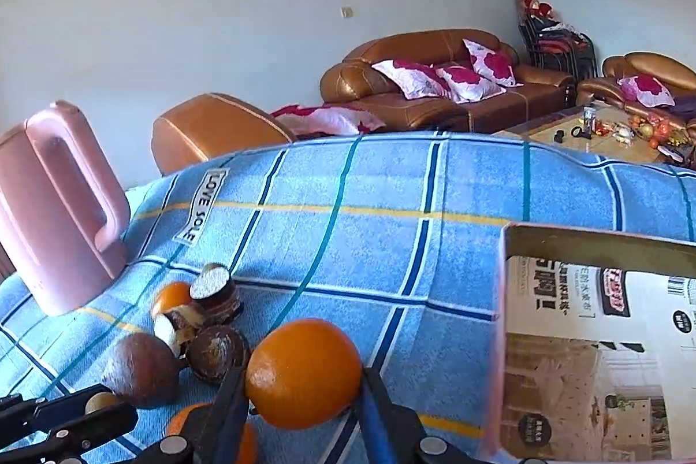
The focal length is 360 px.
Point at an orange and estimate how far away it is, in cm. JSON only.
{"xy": [306, 368], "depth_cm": 10.3}
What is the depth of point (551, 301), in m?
0.18
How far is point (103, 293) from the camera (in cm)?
34.8
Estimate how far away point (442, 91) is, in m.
1.77
